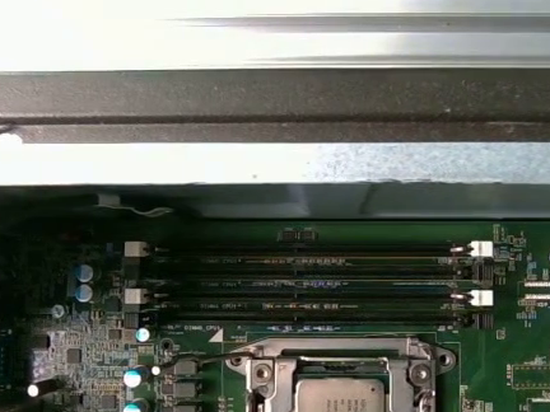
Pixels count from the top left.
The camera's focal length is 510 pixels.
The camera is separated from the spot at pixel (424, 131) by 8.1 cm.
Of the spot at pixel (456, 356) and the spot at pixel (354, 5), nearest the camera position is the spot at pixel (456, 356).
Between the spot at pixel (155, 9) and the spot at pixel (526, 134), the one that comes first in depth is the spot at pixel (526, 134).
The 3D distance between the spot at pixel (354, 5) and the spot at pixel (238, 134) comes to 20.0 cm.
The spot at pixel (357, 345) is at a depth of 21.9 cm.
